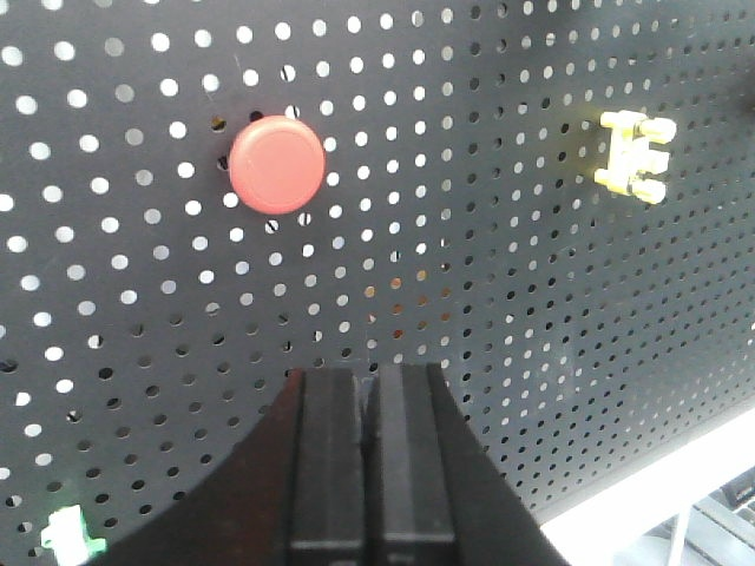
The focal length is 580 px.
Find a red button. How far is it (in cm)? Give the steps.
Location: (278, 164)
Edges: (254, 209), (298, 121)
Size in pixels = √((298 − 254)² + (209 − 121)²) = 98 px
True size ≈ 3.8 cm
Depth = focal length × true size / size in pixels = 580 × 3.8 / 98 = 22.5 cm
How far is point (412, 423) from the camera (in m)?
0.091
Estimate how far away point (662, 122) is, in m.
0.292
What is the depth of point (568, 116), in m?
0.318
